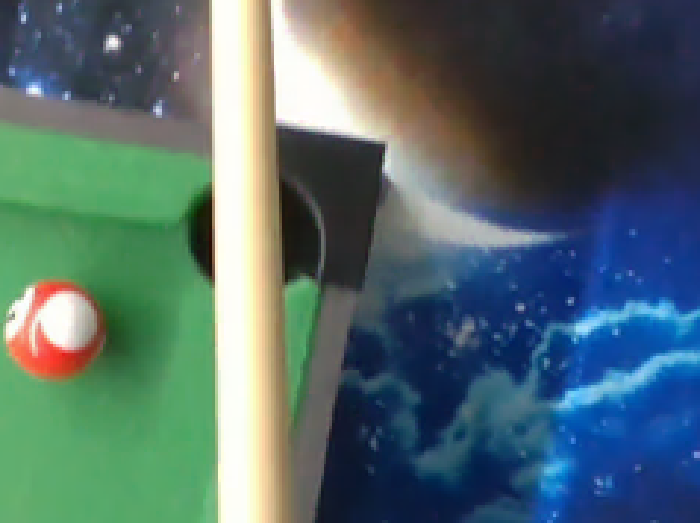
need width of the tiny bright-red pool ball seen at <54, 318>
Looks like 0.9 inches.
